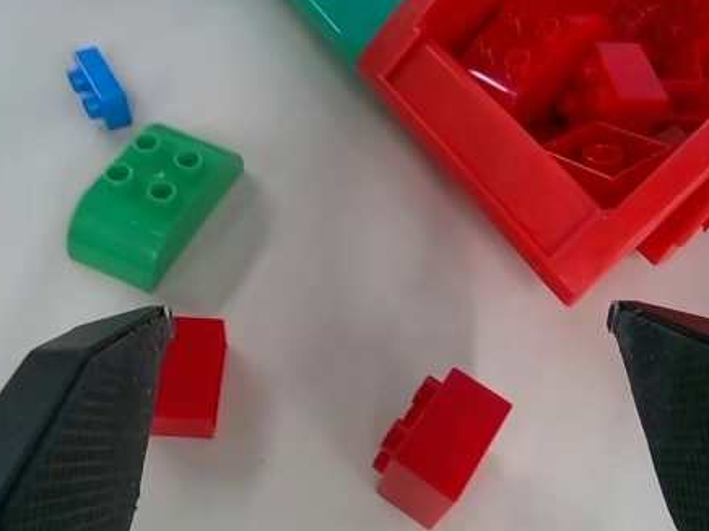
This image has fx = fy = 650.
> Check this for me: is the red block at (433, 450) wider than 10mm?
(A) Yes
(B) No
A
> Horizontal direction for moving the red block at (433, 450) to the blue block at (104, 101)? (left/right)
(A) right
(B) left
B
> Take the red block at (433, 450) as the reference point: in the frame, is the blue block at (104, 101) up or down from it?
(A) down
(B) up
B
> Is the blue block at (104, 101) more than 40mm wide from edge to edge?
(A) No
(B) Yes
A
